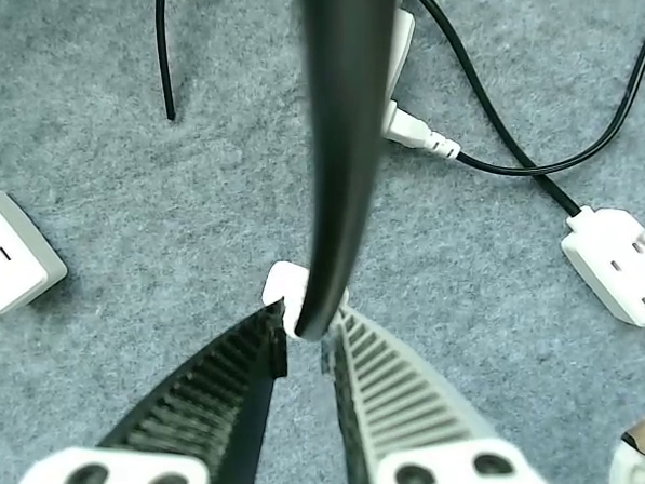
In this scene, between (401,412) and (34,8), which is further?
(34,8)

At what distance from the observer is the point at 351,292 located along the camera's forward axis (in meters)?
0.233

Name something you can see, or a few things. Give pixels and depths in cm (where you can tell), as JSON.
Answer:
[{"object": "white two-prong plug", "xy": [289, 292]}, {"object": "white outlet block", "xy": [7, 265], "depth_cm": 20.7}]

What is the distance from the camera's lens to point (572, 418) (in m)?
0.243

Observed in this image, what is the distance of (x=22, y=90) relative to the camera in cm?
21.5

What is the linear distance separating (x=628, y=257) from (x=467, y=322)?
0.074 metres

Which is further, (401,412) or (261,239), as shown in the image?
(261,239)

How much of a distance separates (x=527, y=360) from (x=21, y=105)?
0.263m

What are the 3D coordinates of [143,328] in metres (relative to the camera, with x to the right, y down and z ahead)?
(-0.085, 0.041, 0.232)

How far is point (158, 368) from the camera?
0.235 metres

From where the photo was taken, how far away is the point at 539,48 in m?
0.215

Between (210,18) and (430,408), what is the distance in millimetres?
190

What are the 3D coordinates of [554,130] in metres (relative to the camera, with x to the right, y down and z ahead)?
(0.105, -0.050, 0.222)

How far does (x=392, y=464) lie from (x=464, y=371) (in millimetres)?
177

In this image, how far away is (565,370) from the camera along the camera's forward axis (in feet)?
0.789

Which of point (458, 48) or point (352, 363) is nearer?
point (352, 363)

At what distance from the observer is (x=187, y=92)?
21.7 cm

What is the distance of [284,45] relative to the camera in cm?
21.4
